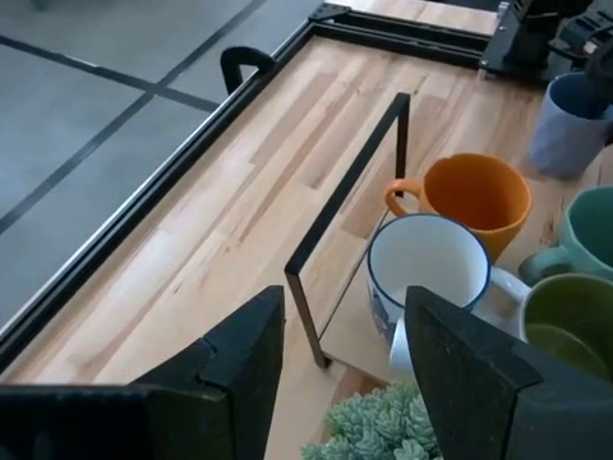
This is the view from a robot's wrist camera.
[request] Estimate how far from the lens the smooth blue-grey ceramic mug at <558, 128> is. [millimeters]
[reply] 463 millimeters
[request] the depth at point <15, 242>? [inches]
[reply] 68.1 inches
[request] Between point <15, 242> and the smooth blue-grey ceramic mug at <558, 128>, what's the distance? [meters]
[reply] 1.968 meters
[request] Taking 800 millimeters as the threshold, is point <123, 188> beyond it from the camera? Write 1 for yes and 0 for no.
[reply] 1
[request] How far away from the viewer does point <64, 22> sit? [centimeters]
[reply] 282.4 centimeters
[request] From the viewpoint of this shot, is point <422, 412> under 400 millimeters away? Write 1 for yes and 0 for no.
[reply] 1
